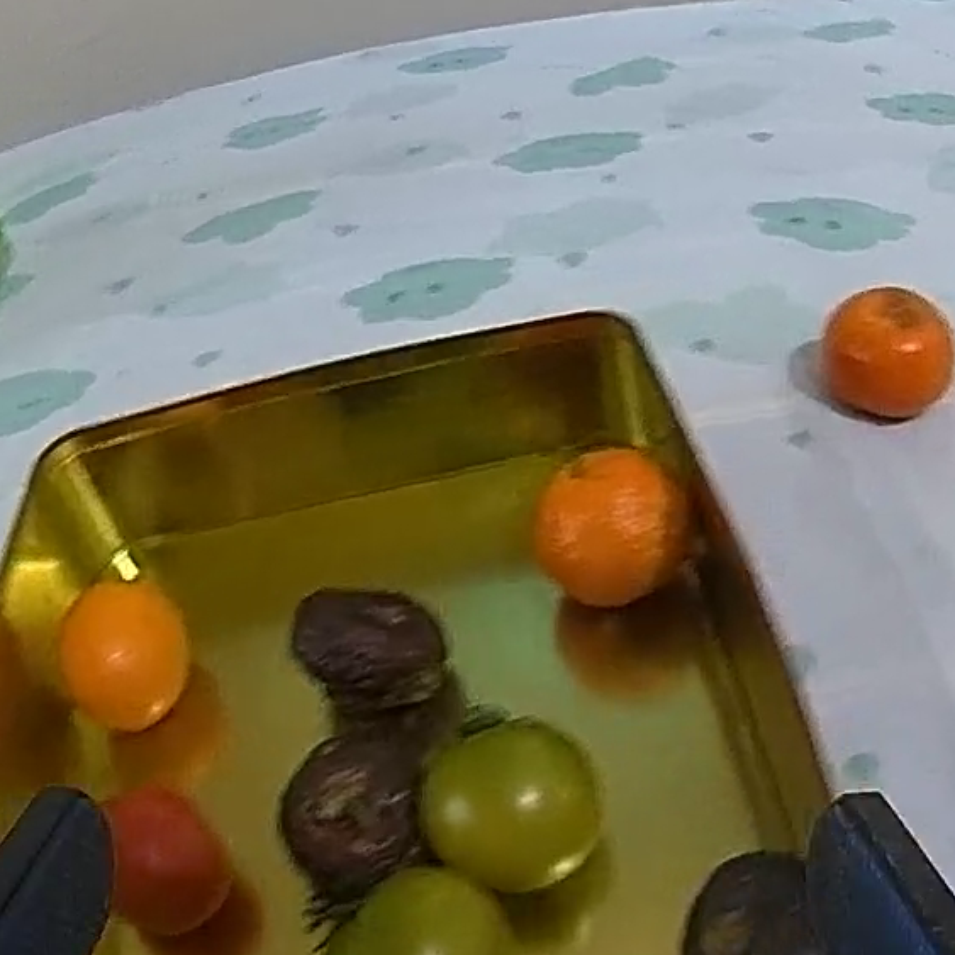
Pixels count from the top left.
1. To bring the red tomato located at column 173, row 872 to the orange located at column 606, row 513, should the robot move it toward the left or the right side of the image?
right
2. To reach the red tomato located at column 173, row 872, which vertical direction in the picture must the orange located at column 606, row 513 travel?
down
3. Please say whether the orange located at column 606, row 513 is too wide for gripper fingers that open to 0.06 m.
nope
